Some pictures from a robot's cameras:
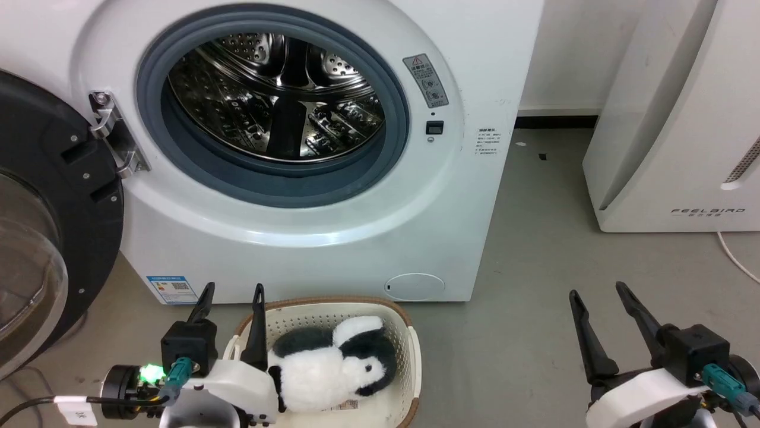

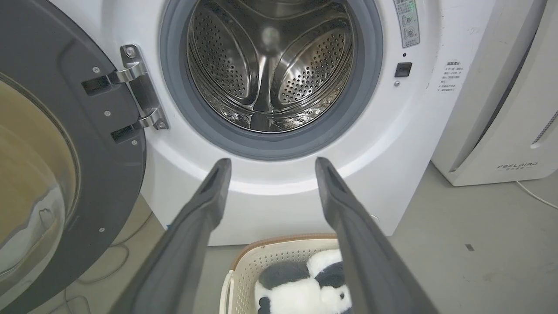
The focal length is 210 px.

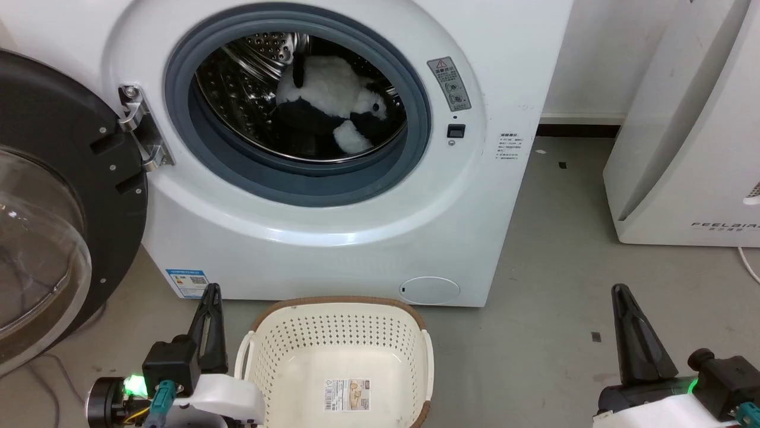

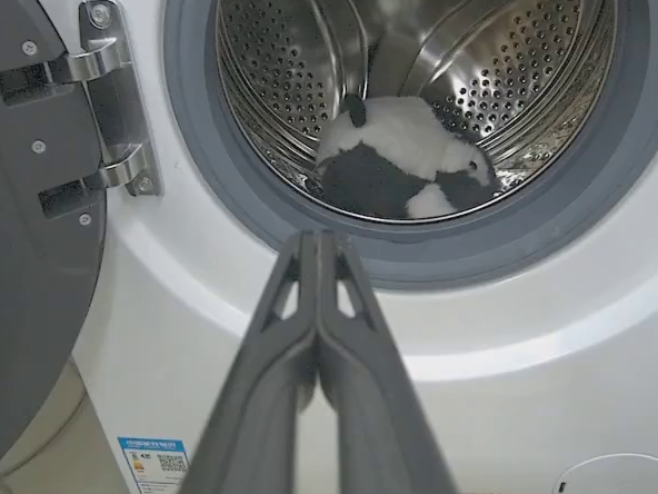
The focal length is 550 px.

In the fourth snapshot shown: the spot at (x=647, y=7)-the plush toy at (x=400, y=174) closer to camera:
spot at (x=647, y=7)
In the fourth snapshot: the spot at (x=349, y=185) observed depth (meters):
0.614
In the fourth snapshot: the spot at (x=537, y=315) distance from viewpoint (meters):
0.445
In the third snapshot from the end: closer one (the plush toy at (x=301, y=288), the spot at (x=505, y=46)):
plush toy at (x=301, y=288)
